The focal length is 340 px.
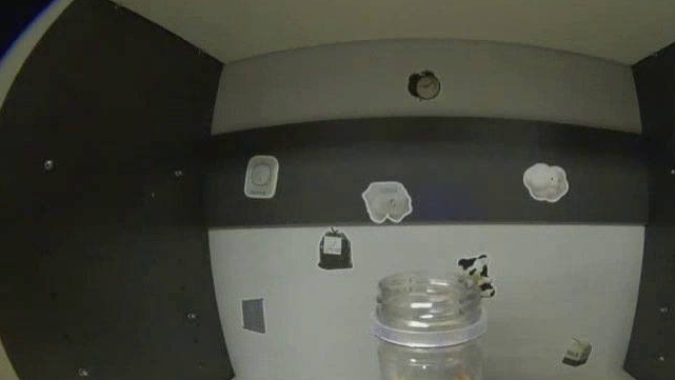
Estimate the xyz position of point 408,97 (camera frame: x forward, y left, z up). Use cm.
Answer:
(31.2, -6.2, 10.3)

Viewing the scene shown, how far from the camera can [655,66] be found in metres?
0.215

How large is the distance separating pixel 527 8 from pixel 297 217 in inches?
12.23

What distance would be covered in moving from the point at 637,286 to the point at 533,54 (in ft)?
1.023

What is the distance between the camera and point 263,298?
33.5cm

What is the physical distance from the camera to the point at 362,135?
1.047ft

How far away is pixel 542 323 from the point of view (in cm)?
26.3

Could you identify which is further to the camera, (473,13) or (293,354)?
(293,354)

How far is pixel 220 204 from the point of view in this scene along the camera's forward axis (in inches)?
13.84

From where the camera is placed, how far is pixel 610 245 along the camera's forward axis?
0.251 m

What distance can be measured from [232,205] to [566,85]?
37.1 cm

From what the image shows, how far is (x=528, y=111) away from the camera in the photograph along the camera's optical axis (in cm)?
28.4

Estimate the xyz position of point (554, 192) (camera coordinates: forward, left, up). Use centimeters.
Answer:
(27.1, -20.2, 0.5)

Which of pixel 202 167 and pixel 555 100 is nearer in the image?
pixel 555 100

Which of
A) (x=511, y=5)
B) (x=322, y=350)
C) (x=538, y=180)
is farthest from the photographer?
(x=322, y=350)

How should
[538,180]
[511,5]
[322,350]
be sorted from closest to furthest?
1. [511,5]
2. [538,180]
3. [322,350]

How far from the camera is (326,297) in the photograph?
0.319m

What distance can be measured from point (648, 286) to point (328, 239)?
0.340 metres

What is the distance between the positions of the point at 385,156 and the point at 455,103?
3.47 inches

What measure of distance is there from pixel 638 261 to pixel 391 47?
368 mm

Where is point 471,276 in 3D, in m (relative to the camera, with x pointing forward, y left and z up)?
(0.285, -0.123, -0.090)

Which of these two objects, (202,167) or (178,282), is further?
(202,167)

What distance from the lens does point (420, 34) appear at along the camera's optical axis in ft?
1.019
